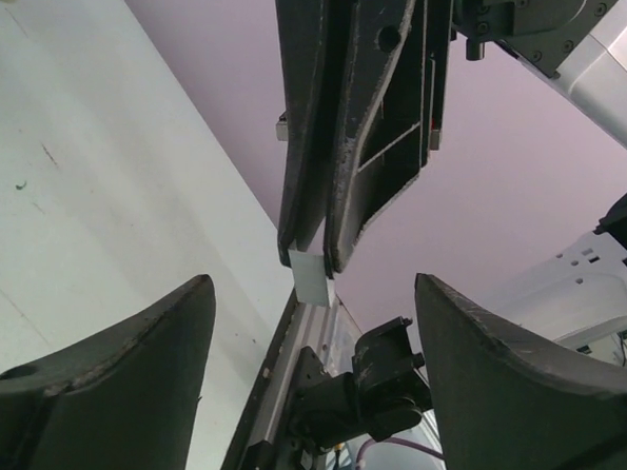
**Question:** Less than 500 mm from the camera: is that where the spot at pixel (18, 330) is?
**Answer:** yes

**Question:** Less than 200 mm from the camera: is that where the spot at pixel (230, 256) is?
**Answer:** no

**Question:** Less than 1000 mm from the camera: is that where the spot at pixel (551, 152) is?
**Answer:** yes

